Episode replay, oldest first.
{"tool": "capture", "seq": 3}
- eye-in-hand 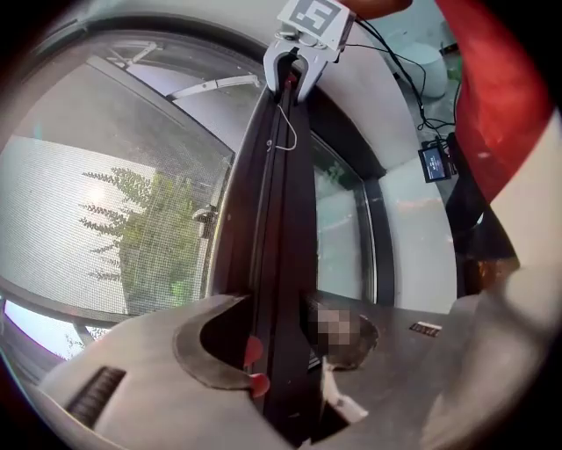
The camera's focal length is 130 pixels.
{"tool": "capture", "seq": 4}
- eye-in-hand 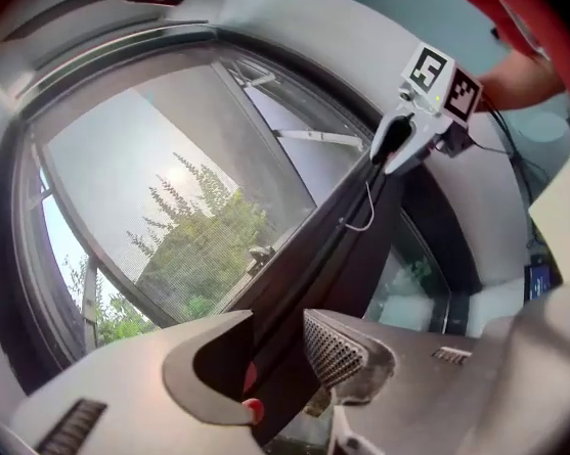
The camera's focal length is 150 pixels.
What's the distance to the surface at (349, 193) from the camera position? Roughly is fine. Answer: 20 cm
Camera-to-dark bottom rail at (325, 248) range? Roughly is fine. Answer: 16 cm
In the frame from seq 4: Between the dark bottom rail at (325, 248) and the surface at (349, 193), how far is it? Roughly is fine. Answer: 9 cm
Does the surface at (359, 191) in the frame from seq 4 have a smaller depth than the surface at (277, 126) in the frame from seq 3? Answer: no
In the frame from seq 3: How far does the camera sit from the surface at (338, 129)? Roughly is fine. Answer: 42 cm
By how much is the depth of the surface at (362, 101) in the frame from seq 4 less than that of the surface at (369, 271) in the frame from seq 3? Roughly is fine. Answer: 19 cm
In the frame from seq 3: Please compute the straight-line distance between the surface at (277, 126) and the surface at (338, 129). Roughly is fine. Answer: 43 cm
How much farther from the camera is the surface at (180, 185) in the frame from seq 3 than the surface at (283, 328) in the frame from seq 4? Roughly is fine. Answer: 26 cm
